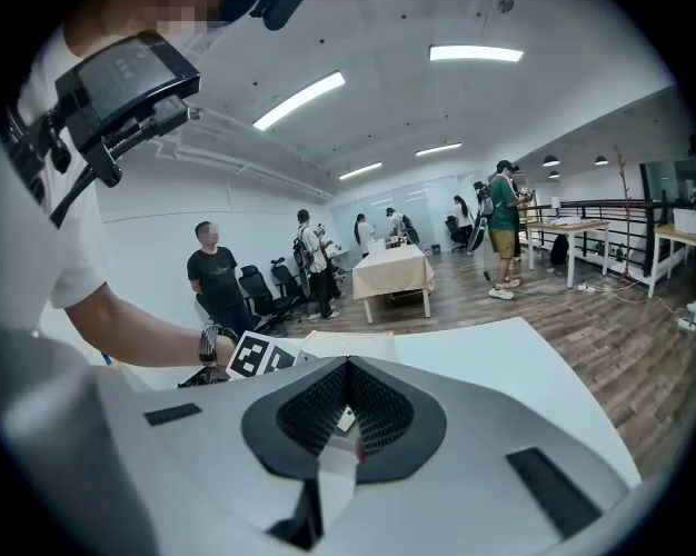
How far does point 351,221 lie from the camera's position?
5582mm

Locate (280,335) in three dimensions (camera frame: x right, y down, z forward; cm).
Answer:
(-104.4, 89.1, 244.2)

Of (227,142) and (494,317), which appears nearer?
(494,317)

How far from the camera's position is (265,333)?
263.1 cm

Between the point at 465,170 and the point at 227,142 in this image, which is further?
the point at 465,170

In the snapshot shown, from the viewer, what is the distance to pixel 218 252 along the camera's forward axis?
4.748 feet

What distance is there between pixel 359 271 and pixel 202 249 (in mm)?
1663

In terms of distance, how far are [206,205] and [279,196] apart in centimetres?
193.2

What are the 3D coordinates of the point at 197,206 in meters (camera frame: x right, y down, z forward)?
(-2.303, -1.095, 1.945)

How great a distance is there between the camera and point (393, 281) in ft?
5.978

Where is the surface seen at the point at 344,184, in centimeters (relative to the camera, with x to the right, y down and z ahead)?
(-13.3, -318.4, 525.9)

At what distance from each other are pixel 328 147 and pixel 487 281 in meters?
4.787

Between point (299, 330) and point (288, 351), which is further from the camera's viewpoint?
point (299, 330)

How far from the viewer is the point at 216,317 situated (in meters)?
1.418

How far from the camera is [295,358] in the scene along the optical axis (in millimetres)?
229

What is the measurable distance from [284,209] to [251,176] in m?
1.198

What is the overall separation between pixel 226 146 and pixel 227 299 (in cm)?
287.1

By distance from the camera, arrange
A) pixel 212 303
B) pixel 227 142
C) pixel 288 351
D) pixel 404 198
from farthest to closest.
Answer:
pixel 404 198 → pixel 227 142 → pixel 212 303 → pixel 288 351

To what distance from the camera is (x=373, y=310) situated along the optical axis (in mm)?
2456

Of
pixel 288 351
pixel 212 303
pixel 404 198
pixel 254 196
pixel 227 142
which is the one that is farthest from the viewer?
pixel 404 198

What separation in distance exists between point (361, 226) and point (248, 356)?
3.651 m

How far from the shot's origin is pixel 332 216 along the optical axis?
18.754 feet

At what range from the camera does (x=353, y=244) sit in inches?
227.69
